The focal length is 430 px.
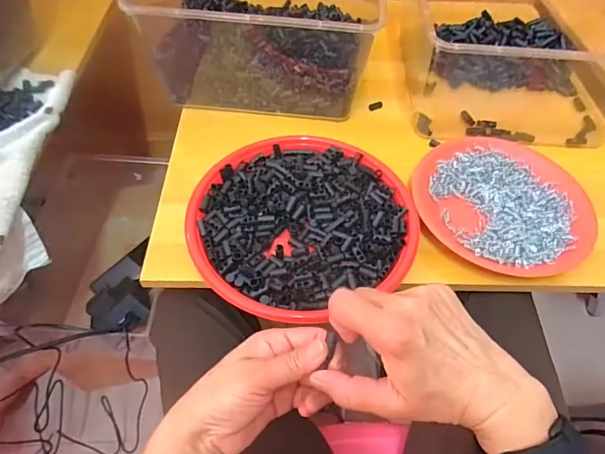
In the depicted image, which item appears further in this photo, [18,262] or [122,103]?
[122,103]

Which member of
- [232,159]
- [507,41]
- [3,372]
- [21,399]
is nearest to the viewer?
[232,159]

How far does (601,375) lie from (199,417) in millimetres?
956

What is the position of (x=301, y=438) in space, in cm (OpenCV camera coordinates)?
(-0.1, 23.4, 47.5)

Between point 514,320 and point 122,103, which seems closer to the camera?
point 514,320

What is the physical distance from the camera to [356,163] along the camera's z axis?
507mm

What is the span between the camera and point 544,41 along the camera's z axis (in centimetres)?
67.4

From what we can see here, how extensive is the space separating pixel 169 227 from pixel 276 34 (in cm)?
36.1

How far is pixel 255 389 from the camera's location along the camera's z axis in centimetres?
29.6

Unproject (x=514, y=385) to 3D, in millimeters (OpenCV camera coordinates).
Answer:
(135, 101, 273)

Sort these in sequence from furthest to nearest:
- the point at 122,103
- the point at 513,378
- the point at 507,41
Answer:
the point at 122,103
the point at 507,41
the point at 513,378

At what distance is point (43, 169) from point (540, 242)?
2.834 feet

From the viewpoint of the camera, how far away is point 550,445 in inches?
10.25

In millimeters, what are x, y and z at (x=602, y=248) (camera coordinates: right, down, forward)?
(355, 25, 508)

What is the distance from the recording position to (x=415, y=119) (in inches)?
23.13

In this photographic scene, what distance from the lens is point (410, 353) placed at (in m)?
0.27

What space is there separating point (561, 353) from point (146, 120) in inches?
43.18

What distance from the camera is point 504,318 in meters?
0.48

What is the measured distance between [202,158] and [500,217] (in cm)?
36.0

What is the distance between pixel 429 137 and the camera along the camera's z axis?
1.859 ft

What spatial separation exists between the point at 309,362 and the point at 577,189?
15.30 inches

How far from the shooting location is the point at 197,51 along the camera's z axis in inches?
22.28

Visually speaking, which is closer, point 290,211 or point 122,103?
point 290,211
